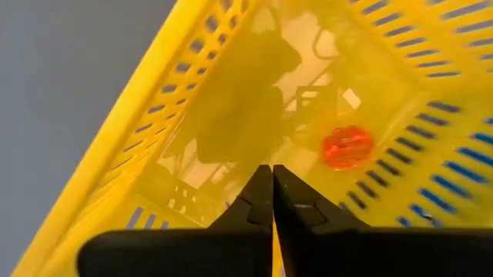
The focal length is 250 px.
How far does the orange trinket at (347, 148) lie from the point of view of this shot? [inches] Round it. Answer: 5 in.
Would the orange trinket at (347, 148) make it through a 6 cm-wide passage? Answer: Yes
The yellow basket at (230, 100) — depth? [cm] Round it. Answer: 11 cm or so.
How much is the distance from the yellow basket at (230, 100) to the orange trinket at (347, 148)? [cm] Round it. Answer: The distance is about 6 cm.
